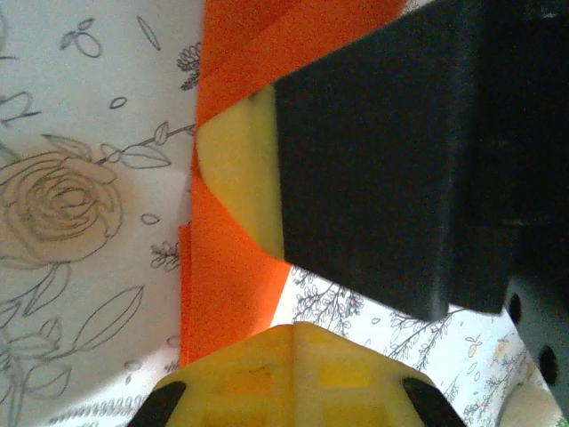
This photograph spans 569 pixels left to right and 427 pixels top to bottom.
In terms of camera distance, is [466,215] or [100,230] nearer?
[466,215]

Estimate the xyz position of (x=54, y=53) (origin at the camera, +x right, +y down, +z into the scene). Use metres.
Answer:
(-0.052, -0.035, 0.076)

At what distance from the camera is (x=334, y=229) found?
66 millimetres

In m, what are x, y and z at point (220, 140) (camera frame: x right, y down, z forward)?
(-0.015, -0.016, 0.078)

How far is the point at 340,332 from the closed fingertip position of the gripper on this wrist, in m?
0.051

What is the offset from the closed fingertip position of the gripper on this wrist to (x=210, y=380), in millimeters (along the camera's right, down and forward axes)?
(-16, -3, -29)

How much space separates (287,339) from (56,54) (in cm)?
8.3

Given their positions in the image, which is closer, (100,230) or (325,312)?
(100,230)

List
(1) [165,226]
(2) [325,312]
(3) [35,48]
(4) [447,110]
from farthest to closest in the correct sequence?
(2) [325,312]
(1) [165,226]
(3) [35,48]
(4) [447,110]

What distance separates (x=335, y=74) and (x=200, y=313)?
0.077m

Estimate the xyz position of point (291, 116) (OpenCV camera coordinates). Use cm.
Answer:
(0.1, -1.7, 6.1)

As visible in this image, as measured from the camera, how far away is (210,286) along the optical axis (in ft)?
0.337

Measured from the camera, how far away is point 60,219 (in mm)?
80

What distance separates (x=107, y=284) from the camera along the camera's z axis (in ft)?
0.289

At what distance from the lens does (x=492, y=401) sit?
23.3 centimetres

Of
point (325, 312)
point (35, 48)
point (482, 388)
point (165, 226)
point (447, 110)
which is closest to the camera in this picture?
point (447, 110)

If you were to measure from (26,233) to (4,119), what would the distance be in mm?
25

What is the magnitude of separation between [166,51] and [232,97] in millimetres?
20

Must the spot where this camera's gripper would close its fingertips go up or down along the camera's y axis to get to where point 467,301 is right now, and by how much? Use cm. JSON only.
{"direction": "up", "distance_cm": 1.7}

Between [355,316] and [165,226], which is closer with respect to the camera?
[165,226]

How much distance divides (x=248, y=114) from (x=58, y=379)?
8.0 cm

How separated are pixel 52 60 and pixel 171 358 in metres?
0.082

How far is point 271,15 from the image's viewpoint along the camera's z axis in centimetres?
10.3

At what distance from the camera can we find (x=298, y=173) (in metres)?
0.064

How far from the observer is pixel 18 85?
7.3 cm

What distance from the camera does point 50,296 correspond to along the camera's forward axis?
0.081 m

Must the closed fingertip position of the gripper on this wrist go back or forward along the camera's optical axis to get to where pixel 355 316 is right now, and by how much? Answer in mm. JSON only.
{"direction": "forward", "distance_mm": 49}
